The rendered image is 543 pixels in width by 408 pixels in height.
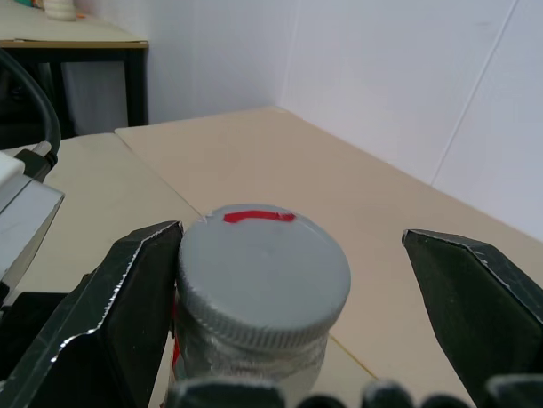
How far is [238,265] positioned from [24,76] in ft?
0.473

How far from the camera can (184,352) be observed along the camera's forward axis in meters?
0.081

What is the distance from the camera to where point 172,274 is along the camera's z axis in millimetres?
83

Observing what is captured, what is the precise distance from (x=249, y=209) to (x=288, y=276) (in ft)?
0.087

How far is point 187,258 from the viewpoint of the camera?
76 millimetres

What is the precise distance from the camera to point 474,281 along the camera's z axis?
7.0 cm

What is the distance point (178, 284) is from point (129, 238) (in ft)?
0.048

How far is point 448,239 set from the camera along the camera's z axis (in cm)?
8.1

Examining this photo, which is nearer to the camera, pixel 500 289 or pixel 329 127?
pixel 500 289

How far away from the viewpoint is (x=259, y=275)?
7.9cm

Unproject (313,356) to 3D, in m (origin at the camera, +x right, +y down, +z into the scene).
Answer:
(0.009, 0.032, 0.074)

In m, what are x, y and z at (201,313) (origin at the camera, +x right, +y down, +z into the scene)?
(-0.014, 0.023, 0.072)

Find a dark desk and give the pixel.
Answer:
(69, 45)

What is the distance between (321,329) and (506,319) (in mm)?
34

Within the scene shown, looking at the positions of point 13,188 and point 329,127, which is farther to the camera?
point 329,127

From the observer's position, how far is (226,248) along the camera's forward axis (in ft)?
0.260

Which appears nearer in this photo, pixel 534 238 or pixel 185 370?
pixel 185 370

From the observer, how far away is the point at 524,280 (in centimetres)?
6.5
